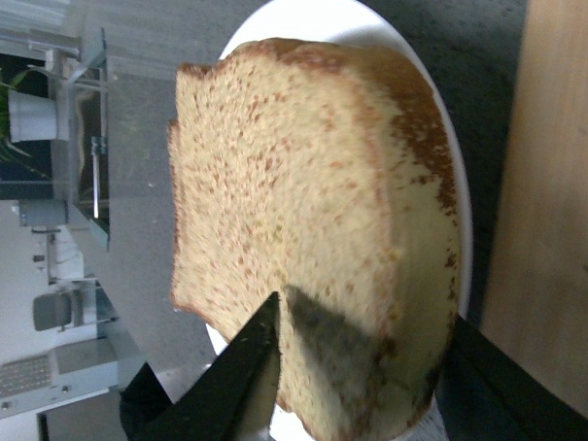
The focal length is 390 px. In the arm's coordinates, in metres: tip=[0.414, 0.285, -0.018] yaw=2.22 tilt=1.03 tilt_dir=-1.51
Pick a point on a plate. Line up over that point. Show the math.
Plate: at (309, 16)
Spot straight below the gripper: (341, 302)
Error right in the image ≈ -0.030 m
Error up in the image ≈ 0.087 m
Image right, in the arm's axes = (cos(yaw), sin(yaw)) = (cos(2.22), sin(2.22)) = (-0.605, 0.797)
Image up, in the arm's axes = (-sin(yaw), cos(yaw)) = (-0.797, -0.605)
Move = error right × image right + error up × image up = -0.030 × (-0.605, 0.797) + 0.087 × (-0.797, -0.605) = (-0.051, -0.077) m
New position = tip + move = (0.414, 0.285) + (-0.051, -0.077) = (0.363, 0.208) m
Distance to move = √((-0.051)² + (-0.077)²) = 0.092 m
Lined up before moving (within 0.02 m)? 0.092 ≥ 0.02, so no
